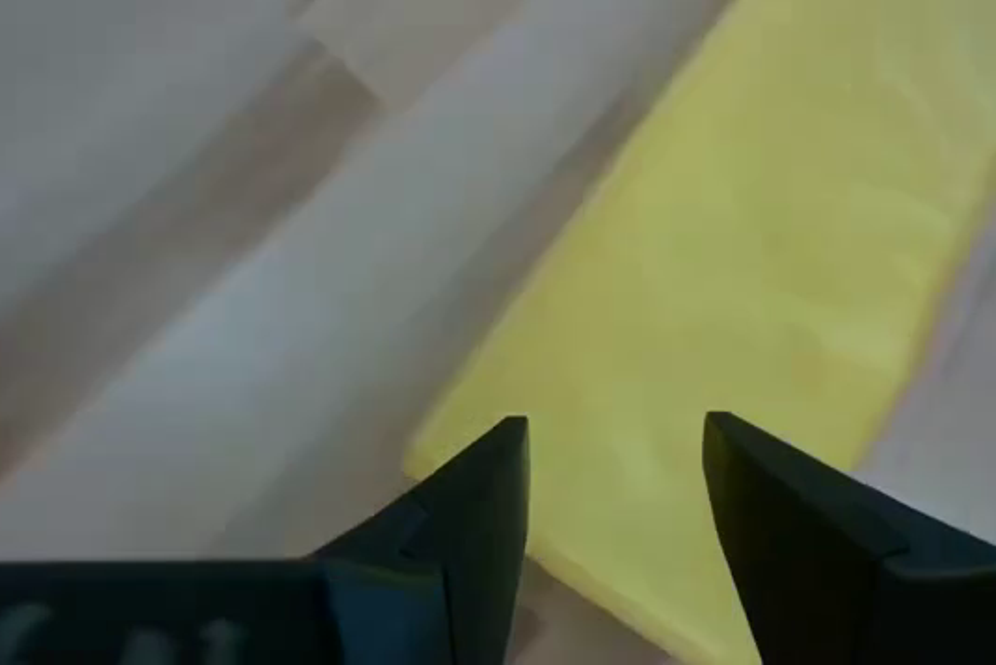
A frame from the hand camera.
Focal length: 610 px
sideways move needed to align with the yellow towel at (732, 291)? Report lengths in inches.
right: 2.0

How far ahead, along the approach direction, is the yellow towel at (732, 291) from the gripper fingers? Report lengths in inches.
4.4

